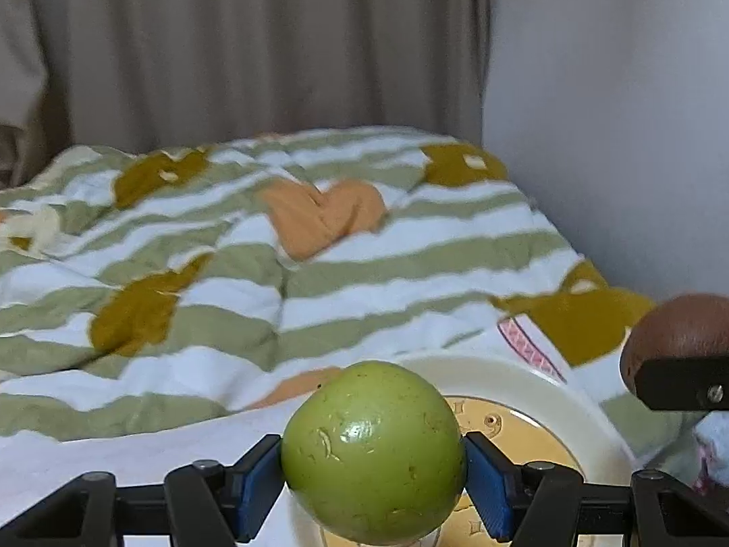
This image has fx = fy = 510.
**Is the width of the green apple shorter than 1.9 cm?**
no

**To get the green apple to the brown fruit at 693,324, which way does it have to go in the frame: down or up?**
up

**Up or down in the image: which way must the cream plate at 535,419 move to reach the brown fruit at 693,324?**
up

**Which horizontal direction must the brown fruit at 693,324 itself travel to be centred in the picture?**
left

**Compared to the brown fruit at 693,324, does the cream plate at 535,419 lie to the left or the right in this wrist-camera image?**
left

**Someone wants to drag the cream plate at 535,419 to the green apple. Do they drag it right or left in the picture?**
left

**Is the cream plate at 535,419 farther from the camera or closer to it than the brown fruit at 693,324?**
farther

